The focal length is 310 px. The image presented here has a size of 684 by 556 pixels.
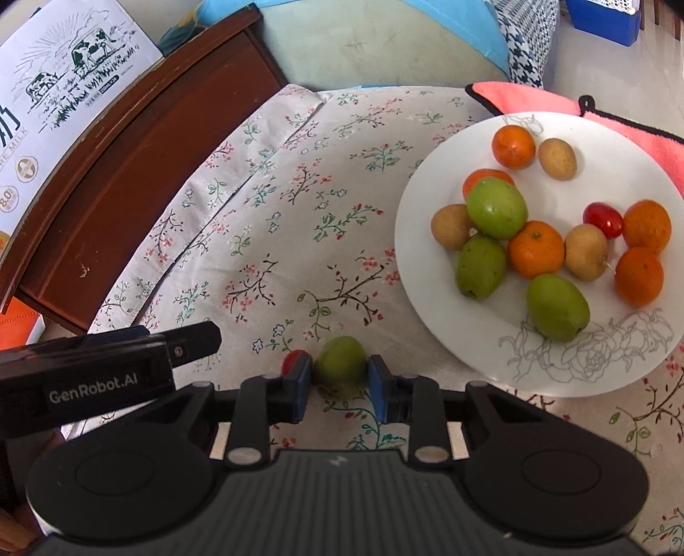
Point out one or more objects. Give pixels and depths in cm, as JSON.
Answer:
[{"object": "red cherry tomato", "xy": [604, 219], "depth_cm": 12.3}, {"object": "pink towel", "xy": [556, 101], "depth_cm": 18.4}, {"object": "green jujube", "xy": [341, 364], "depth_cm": 13.9}, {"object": "white plate", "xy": [428, 265], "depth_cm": 17.7}]

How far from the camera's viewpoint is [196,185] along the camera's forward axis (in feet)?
1.077

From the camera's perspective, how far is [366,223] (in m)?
0.228

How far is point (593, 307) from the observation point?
126mm

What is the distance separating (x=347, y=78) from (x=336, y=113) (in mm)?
73

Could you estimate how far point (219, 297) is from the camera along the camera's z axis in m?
0.254

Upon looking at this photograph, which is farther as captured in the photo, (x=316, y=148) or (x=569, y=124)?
(x=316, y=148)

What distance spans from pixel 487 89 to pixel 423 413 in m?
0.267

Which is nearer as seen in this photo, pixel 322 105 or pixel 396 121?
pixel 396 121

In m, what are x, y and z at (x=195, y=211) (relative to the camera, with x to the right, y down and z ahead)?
(-0.160, -0.086, 0.326)

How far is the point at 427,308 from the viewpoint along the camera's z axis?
164 millimetres

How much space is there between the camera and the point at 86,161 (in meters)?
0.229

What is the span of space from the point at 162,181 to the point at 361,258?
26.6cm

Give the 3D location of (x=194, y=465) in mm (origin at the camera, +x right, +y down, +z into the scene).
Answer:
(-28, 34, 50)

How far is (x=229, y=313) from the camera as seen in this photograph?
24.0cm

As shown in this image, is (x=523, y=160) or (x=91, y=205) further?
(x=91, y=205)

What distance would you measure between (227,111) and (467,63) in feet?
0.977

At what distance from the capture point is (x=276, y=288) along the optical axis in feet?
0.755
